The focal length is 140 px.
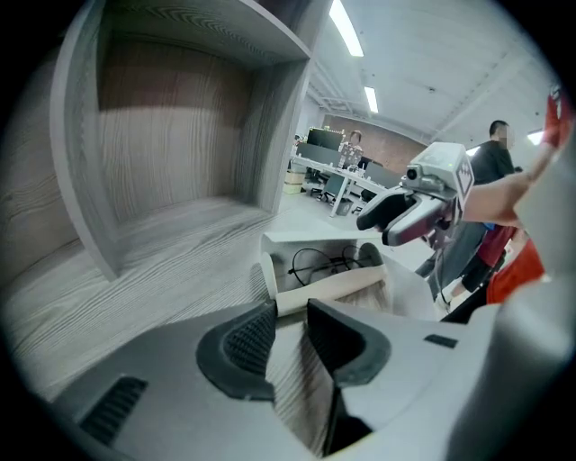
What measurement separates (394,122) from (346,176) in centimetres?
332.2

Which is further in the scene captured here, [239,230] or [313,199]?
[313,199]

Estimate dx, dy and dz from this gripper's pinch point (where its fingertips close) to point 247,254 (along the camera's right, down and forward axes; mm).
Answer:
(-56, -24, 48)

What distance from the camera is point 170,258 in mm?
120

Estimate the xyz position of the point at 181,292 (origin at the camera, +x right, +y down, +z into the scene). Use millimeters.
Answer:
(-97, 57, 98)

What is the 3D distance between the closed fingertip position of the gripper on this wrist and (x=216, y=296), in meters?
0.073

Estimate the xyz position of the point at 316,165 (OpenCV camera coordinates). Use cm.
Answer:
(47.8, -108.1, 210.0)

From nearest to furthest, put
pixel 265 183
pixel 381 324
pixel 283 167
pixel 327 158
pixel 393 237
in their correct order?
pixel 381 324, pixel 393 237, pixel 283 167, pixel 265 183, pixel 327 158

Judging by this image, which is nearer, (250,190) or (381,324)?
(381,324)

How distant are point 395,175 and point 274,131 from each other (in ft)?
6.450

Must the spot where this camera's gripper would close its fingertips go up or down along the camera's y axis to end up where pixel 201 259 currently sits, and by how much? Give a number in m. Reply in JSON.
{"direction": "up", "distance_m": 0.020}

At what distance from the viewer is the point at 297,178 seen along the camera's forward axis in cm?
275.5

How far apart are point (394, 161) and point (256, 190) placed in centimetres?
481.3

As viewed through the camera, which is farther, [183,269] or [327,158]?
[327,158]

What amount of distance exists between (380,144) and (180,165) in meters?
4.988

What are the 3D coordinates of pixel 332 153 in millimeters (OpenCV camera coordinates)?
(703, -1199, 1896)

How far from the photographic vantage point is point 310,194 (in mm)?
3053

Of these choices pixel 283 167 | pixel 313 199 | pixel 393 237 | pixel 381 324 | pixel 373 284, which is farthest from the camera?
pixel 313 199

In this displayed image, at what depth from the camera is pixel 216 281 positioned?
11.9 centimetres

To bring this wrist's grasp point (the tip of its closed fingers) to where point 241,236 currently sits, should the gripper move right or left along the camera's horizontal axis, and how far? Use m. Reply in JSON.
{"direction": "left", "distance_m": 0.072}

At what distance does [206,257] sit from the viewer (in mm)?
137

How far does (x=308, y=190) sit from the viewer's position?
3.184 metres

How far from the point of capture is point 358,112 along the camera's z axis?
317.2 centimetres

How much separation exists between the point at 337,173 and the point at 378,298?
215.4 cm

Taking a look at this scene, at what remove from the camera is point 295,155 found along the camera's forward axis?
2.321m

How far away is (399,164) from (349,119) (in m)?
2.150

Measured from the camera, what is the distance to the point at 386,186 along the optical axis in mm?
1543
